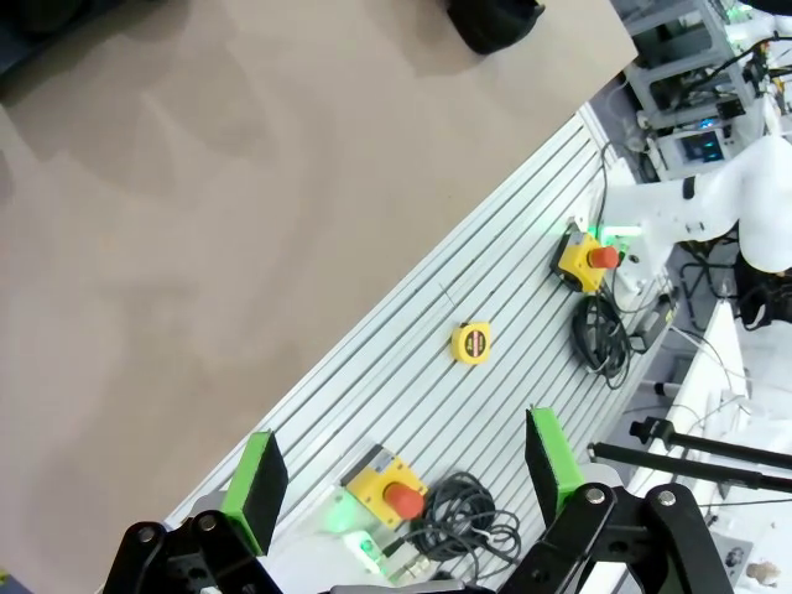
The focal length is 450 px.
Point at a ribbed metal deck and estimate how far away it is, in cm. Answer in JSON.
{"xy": [391, 389], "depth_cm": 59.9}
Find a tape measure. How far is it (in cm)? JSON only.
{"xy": [472, 337], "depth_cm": 63.9}
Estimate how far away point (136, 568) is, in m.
0.076
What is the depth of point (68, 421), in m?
0.291
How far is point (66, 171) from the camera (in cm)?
28.6
